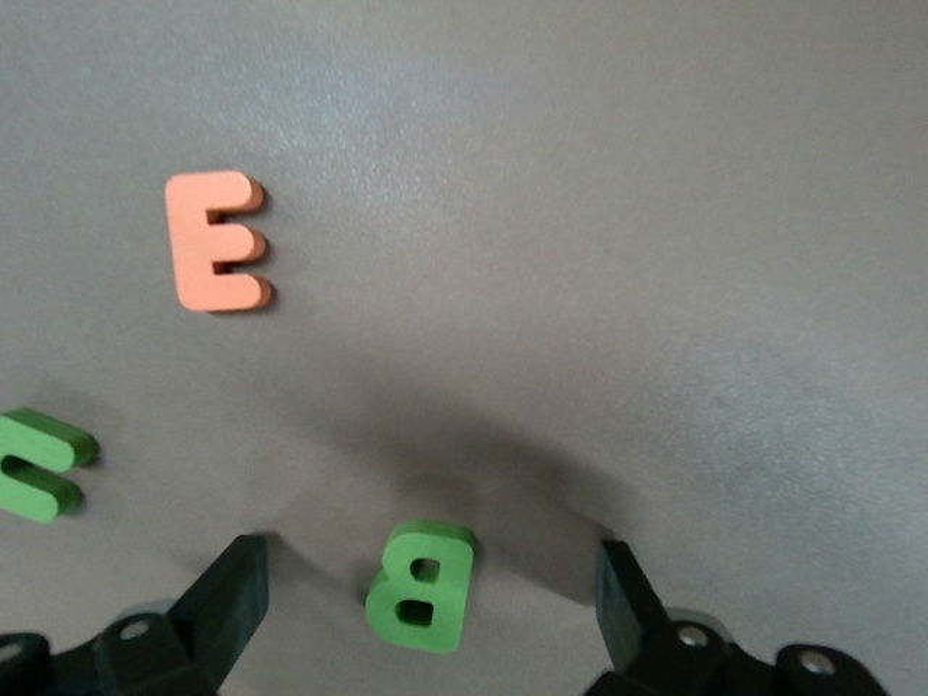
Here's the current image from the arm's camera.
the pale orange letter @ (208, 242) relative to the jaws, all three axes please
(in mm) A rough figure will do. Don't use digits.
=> fifty millimetres to the left; ninety-one millimetres up; twenty-six millimetres back
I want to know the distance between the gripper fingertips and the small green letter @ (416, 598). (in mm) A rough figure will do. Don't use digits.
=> twenty-three millimetres
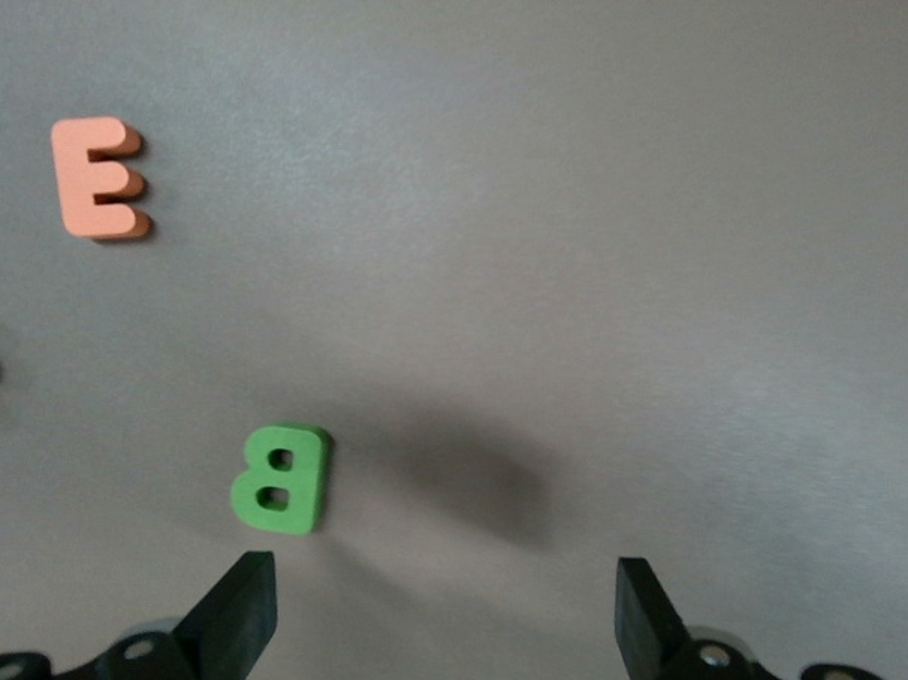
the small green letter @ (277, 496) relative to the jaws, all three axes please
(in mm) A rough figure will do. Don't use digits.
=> fifty-two millimetres to the left; twenty-one millimetres up; thirteen millimetres forward
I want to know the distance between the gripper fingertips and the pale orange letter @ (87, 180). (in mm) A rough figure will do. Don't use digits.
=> one hundred fifty-one millimetres
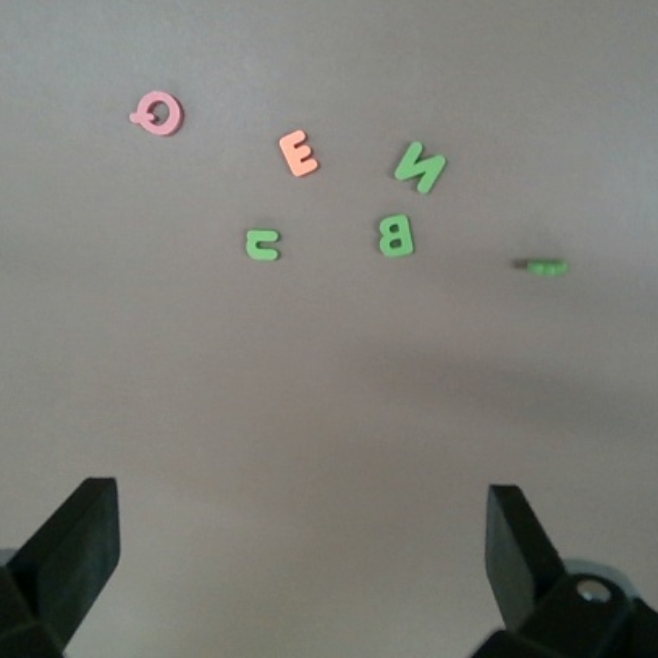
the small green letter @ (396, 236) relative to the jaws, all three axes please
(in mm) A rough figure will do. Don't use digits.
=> fifty-two millimetres to the right; sixty-five millimetres up; three hundred thirty-seven millimetres forward
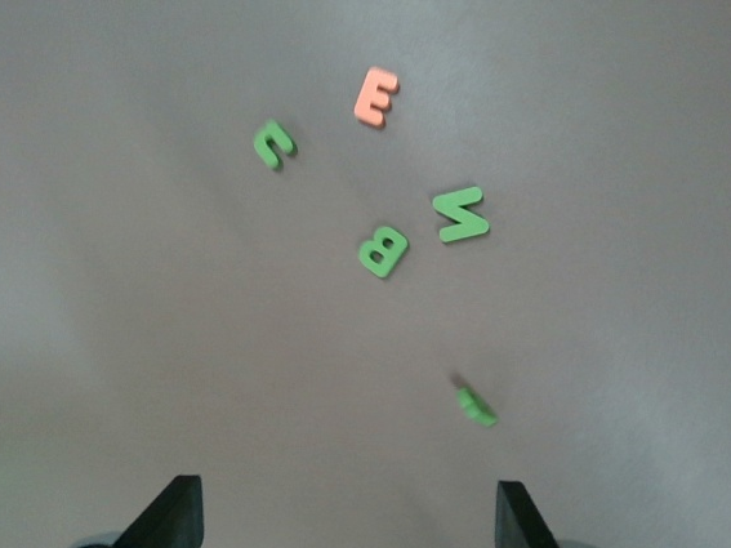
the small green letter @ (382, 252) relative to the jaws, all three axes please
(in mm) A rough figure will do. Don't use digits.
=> ten millimetres to the right; eighty-nine millimetres up; one hundred eighty-two millimetres forward
